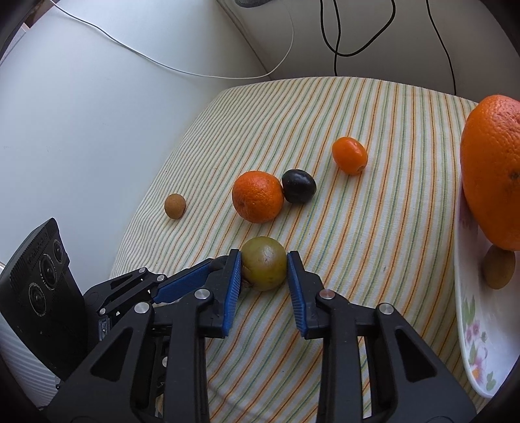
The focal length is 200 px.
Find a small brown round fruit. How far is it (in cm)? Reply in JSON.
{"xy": [175, 203], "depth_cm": 20.2}
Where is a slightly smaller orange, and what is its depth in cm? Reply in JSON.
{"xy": [351, 157], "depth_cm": 12.1}
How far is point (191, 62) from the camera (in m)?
0.274
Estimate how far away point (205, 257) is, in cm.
16.3
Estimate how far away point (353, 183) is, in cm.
13.1
